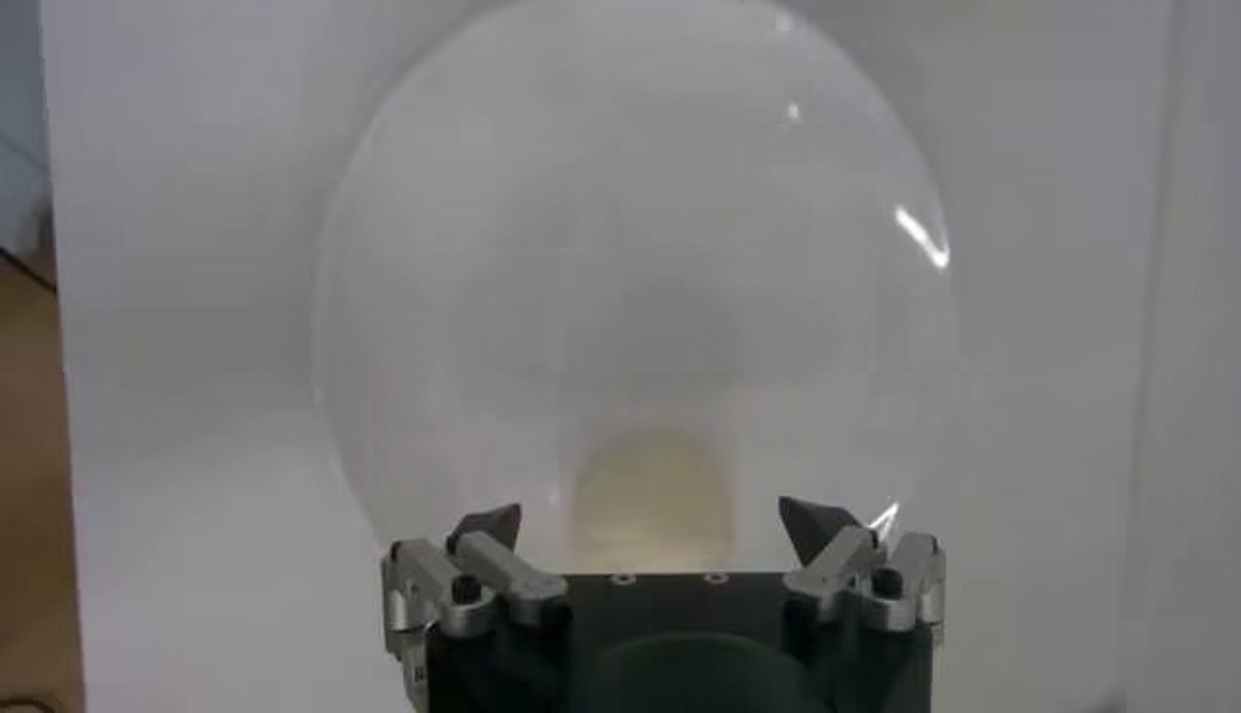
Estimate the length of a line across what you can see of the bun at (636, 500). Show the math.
Physical size ~ 8.3 cm
Endpoints: (573, 504), (730, 496)
Size in pixels = sqrt((730 - 573)**2 + (504 - 496)**2) = 157 px
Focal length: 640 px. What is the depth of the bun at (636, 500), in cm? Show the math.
Depth = focal length * physical size / size in pixels = 640 * 8.3 / 157 = 33.8 cm
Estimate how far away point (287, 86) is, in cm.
25.8
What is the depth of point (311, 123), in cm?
26.2
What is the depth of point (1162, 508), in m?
0.432
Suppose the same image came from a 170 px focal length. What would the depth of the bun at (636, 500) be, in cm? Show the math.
Depth = focal length * physical size / size in pixels = 170 * 8.3 / 157 = 9.0 cm
